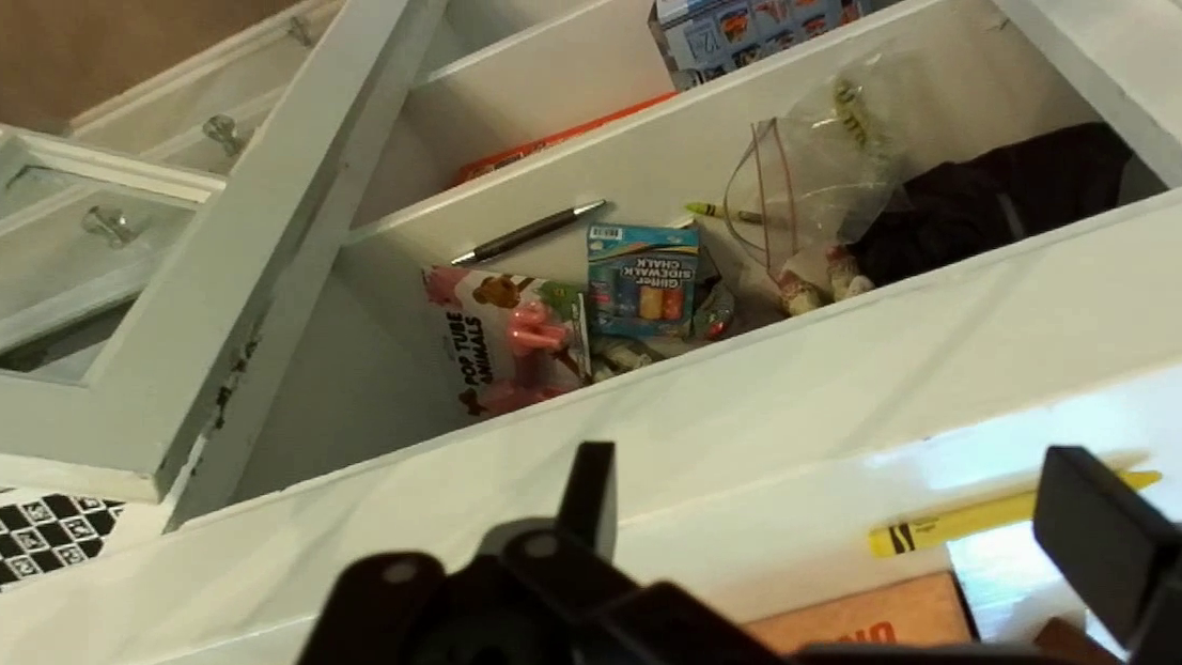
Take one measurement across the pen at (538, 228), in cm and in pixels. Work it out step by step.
Real span ~ 13.3 cm
Edge pixels: (456, 264), (604, 200)
Span in the image = sqrt((604 - 456)**2 + (264 - 200)**2) = 161 px
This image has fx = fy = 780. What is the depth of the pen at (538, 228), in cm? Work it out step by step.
Distance = focal length * real span / span in the image = 780 * 13.3 / 161 = 64.4 cm
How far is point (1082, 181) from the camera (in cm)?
54.7
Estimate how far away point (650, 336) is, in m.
0.669
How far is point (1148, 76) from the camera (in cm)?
34.2
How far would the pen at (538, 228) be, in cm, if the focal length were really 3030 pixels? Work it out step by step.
Distance = focal length * real span / span in the image = 3030 * 13.3 / 161 = 250.3 cm
